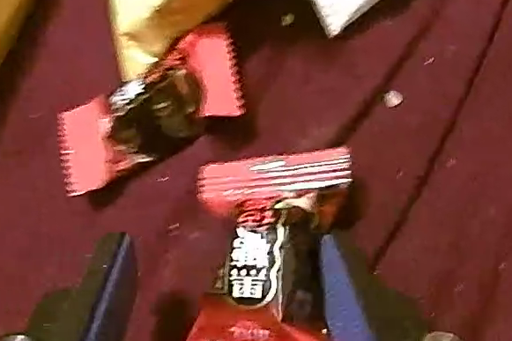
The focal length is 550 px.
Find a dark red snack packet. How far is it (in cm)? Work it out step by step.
Position in the image: (156, 113)
Opposite edges: (62, 159), (235, 61)
Apparent size = √((235 − 62)² + (159 − 61)²) = 199 px
Actual size ≈ 6.5 cm
Distance from the camera = focal length × actual size / apparent size = 550 × 6.5 / 199 = 18.0 cm
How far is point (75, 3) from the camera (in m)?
0.236
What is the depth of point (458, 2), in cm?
16.9
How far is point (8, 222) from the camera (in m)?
0.177
